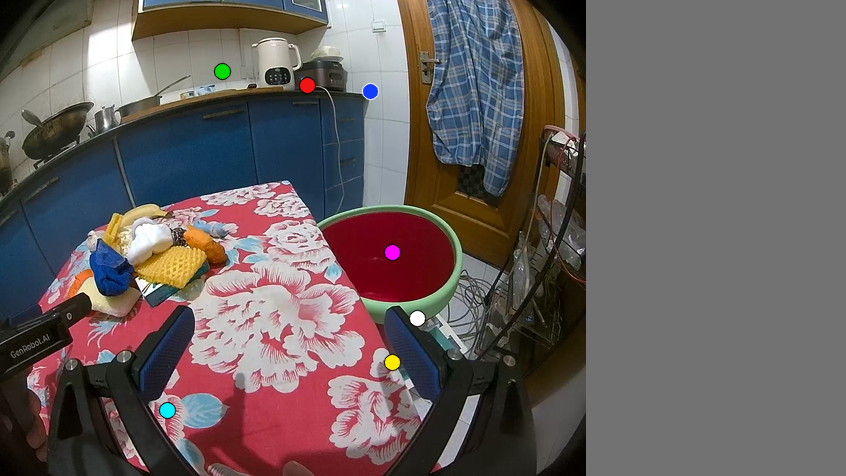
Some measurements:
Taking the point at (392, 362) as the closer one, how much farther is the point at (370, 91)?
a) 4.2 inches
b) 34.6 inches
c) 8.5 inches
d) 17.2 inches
b)

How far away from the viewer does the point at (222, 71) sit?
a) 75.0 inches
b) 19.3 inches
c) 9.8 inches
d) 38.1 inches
d)

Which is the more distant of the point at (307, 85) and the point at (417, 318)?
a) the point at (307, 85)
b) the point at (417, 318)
a)

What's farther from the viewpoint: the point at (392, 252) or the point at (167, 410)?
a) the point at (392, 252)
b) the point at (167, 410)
a)

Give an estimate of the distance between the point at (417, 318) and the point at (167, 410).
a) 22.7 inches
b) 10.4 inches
b)

